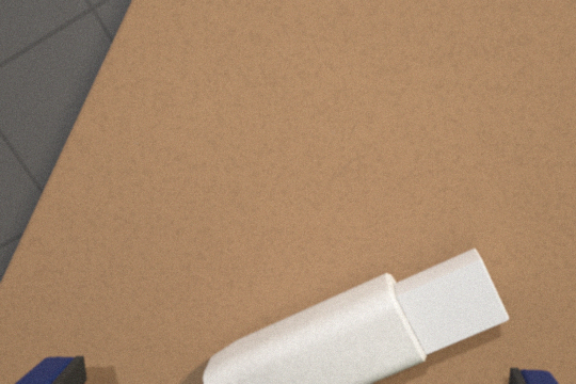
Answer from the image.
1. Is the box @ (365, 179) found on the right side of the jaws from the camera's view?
Yes.
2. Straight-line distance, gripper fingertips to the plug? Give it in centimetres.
1.8
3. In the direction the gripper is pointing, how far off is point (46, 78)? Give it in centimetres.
3.3
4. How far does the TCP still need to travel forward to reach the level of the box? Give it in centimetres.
0.9
